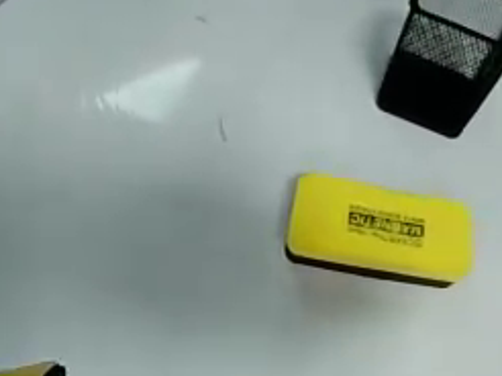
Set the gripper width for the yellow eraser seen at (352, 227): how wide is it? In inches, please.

It's about 2.0 inches across.

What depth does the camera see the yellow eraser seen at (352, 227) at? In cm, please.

It's roughly 24.1 centimetres from the lens.

